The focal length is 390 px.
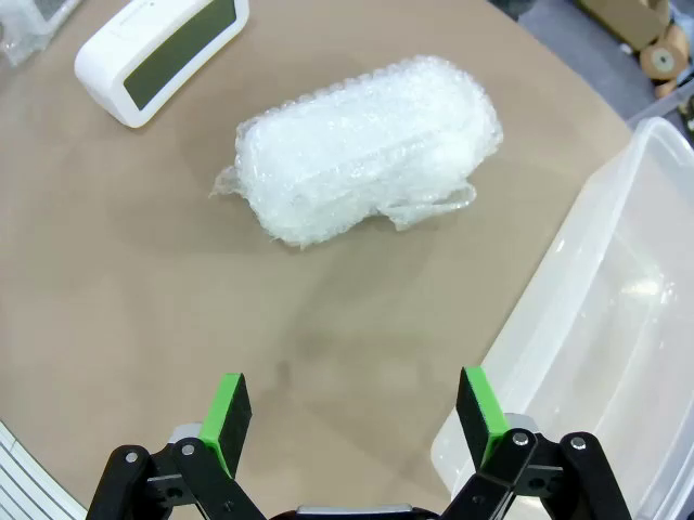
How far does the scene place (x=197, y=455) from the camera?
8.6 centimetres

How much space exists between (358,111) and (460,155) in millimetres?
61

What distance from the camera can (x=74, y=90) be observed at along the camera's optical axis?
25.7 centimetres

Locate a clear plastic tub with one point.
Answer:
[607,314]

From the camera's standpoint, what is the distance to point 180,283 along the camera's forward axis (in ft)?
0.827

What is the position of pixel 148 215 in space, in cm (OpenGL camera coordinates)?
(-14.1, 3.7, -25.5)

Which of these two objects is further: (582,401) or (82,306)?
(582,401)

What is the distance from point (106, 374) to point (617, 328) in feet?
1.373

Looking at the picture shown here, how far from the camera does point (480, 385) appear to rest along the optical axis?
0.117 m

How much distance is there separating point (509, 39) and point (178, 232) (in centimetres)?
35.6

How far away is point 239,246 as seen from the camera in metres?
0.262

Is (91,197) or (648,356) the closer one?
(91,197)

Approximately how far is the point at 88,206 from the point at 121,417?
155 mm

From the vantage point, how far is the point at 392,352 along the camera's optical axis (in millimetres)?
267

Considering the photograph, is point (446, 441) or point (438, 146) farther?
point (446, 441)

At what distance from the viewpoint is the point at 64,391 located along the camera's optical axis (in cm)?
22.6

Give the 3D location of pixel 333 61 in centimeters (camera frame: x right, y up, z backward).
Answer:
(-1.1, 16.9, -29.4)

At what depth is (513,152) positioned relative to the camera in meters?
0.307
